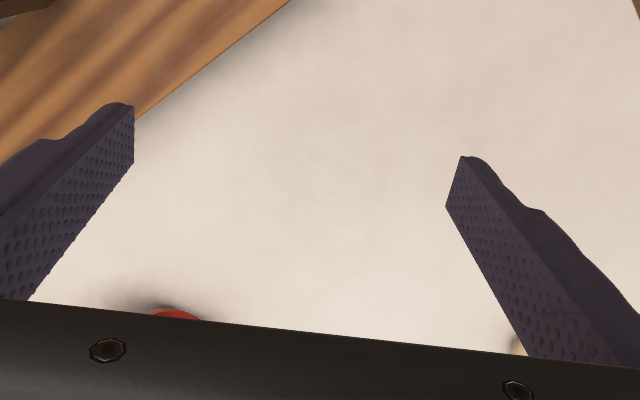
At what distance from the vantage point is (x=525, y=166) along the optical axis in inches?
17.25

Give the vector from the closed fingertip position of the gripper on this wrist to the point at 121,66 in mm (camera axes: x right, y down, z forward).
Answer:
(-126, -74, 140)

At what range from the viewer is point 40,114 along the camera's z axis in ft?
1.180

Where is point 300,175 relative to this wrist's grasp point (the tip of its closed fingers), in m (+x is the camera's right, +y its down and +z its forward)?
(-0.008, -0.004, 0.226)

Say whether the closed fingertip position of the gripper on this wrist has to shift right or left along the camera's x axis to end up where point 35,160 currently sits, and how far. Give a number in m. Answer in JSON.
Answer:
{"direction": "left", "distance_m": 0.068}

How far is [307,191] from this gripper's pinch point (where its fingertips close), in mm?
233

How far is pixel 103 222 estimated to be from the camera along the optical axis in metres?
0.446

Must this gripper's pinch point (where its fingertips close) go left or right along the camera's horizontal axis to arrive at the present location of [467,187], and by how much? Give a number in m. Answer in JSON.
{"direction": "right", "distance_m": 0.065}

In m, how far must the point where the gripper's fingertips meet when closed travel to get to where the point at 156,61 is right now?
0.189

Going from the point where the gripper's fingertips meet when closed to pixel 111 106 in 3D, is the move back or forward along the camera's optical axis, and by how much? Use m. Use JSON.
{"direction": "back", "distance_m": 0.020}

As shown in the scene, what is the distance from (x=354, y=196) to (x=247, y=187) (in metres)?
0.092

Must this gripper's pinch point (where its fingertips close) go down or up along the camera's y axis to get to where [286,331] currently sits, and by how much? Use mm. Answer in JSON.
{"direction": "down", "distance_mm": 37}

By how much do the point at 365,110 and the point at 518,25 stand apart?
0.427ft

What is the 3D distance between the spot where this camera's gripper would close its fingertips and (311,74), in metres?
0.206

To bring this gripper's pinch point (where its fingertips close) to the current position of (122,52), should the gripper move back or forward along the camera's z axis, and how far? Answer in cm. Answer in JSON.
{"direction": "forward", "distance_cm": 13.6}

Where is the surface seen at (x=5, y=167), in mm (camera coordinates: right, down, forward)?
(-81, -8, 133)

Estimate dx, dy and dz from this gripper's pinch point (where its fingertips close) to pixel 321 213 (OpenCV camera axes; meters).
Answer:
(0.010, 0.028, 0.243)

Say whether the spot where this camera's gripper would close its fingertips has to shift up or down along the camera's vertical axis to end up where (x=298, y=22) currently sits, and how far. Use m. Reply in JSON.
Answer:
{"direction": "up", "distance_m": 0.114}

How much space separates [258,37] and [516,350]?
38.4 cm

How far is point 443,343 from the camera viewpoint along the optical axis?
52.1 centimetres
